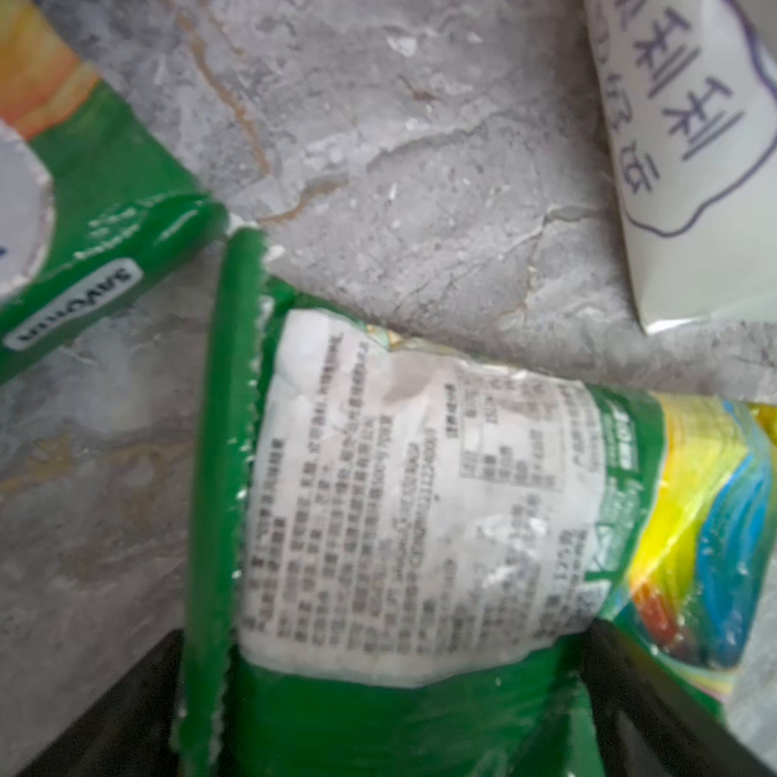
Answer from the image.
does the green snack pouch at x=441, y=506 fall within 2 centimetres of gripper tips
no
